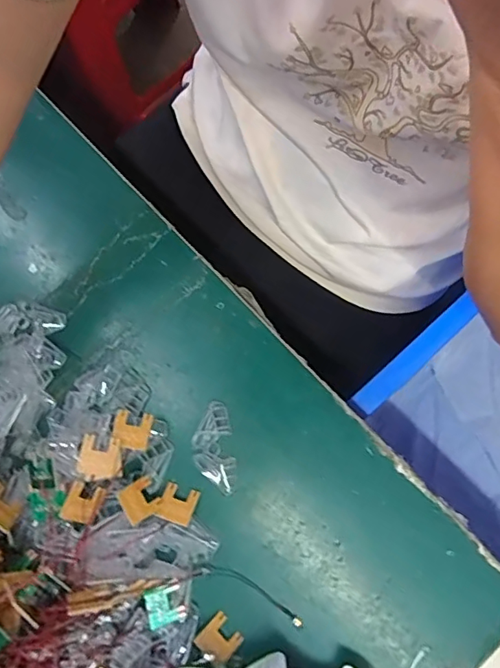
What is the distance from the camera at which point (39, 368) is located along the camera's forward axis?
1.221 feet

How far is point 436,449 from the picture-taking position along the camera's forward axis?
72.9cm

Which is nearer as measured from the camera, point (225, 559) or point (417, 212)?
point (225, 559)

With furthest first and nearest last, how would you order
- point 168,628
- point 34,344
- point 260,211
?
point 260,211 → point 34,344 → point 168,628

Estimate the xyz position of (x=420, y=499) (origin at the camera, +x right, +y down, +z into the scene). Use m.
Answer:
(0.123, 0.119, 0.361)

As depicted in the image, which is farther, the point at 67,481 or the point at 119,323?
the point at 119,323

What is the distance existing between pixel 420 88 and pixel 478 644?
0.362 meters

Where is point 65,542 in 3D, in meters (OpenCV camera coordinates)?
(-0.129, 0.146, 0.355)

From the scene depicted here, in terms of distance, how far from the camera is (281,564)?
361mm

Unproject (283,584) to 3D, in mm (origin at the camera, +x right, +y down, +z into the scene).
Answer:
(24, 178, 358)

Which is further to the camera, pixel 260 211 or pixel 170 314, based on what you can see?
pixel 260 211

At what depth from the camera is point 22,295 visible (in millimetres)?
401

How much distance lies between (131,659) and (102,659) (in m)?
0.018

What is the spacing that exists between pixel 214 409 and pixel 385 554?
16.0 centimetres

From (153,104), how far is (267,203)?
683 mm

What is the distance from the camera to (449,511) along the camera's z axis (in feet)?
1.177

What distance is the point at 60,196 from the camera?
0.410 m

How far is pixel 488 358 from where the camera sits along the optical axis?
2.428ft

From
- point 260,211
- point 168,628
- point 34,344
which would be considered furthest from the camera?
point 260,211

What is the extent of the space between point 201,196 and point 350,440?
1.120 feet

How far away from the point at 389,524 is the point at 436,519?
3.4 cm

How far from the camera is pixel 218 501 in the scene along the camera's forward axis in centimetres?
36.8

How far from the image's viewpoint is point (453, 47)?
0.239 meters
